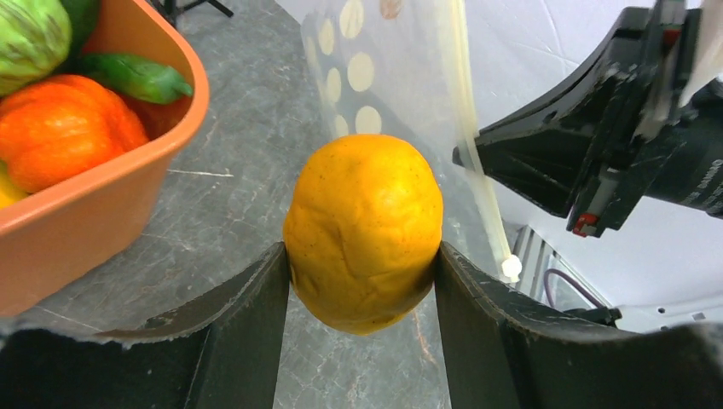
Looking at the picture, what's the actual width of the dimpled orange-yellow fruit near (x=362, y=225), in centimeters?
5.3 centimeters
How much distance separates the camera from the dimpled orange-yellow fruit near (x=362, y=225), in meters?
0.110 meters
